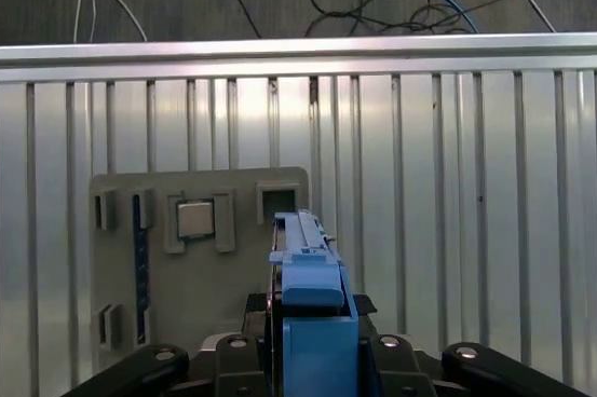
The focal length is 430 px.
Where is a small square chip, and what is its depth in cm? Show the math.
Position in the image: (194, 221)
Opposite edges: (177, 218), (213, 218)
Size in the image = 213 - 177 = 36 px
Physical size: about 3.3 cm
Depth = focal length * physical size / size in the image = 430 * 3.3 / 36 = 39.4 cm
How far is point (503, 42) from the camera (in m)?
0.415
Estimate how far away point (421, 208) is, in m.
0.417
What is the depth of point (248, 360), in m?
0.101
